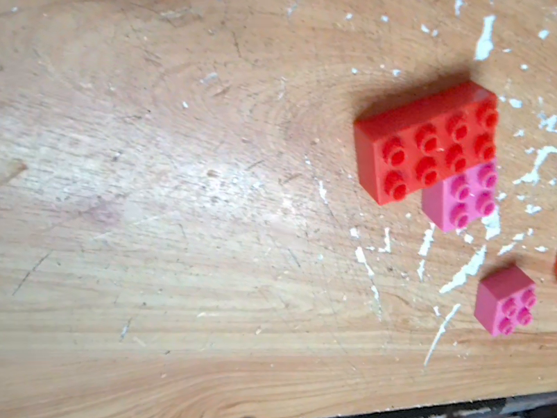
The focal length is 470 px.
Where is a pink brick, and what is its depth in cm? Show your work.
Position in the image: (507, 291)
Opposite edges: (476, 316), (535, 287)
Span in the image = √((535 - 476)² + (316 - 287)²) = 66 px
True span ≈ 4.1 cm
Distance = focal length × true span / span in the image = 470 × 4.1 / 66 = 29.2 cm
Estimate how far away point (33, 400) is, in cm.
18.7
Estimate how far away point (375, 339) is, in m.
0.275
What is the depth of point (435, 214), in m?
0.232
